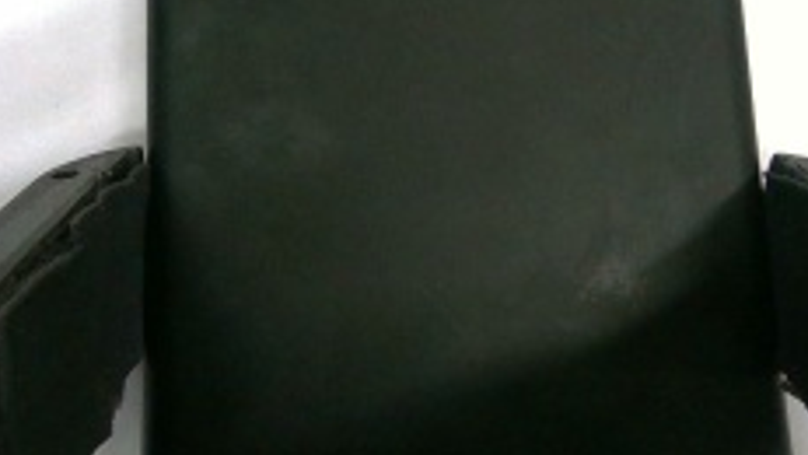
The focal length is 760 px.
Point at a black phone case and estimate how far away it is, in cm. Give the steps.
Position in the image: (466, 404)
Endpoints: (152, 168), (757, 168)
Size in pixels = 757 - 152 = 605 px
True size ≈ 7.4 cm
Depth = focal length · true size / size in pixels = 760 · 7.4 / 605 = 9.3 cm
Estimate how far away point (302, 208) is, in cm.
9.3
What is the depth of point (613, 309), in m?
0.09
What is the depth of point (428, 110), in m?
0.10
